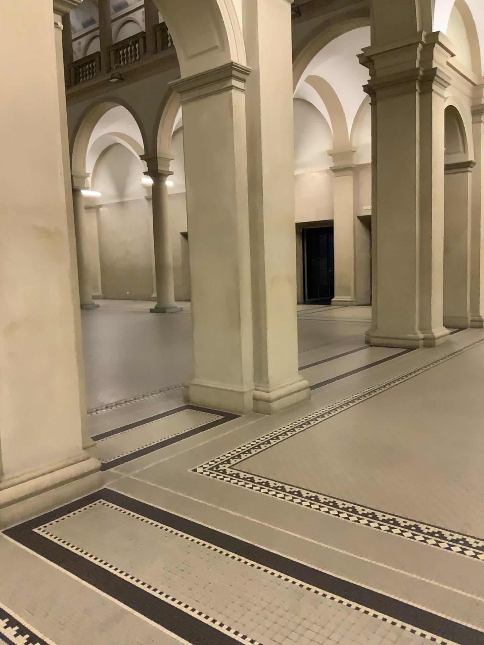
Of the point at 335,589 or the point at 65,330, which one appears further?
the point at 65,330

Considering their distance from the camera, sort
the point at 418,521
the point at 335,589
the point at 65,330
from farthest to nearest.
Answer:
the point at 65,330 → the point at 418,521 → the point at 335,589

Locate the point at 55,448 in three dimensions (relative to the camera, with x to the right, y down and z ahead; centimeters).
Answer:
(-116, 83, 336)

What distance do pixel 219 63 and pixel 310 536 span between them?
4.08 meters

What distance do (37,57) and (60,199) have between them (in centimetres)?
82

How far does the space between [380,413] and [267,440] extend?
4.01 feet

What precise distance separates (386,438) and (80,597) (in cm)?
266

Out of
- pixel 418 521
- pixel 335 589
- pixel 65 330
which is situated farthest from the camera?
pixel 65 330

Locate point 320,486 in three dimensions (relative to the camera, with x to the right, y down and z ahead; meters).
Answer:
(0.50, 1.09, 3.42)

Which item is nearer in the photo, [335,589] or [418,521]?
[335,589]

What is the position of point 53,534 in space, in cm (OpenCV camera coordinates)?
(-102, 119, 292)

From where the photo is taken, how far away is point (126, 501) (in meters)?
3.30

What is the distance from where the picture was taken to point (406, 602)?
2.26 metres

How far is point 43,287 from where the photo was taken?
3260mm

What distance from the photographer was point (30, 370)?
3.23 meters

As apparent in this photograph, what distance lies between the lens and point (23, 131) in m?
3.12

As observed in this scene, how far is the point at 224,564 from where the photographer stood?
259cm

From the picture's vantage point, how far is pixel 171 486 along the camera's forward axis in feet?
11.5

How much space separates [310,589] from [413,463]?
164cm

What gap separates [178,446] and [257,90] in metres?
3.26

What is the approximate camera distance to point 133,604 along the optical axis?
2.30 m

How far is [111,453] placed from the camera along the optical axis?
407cm
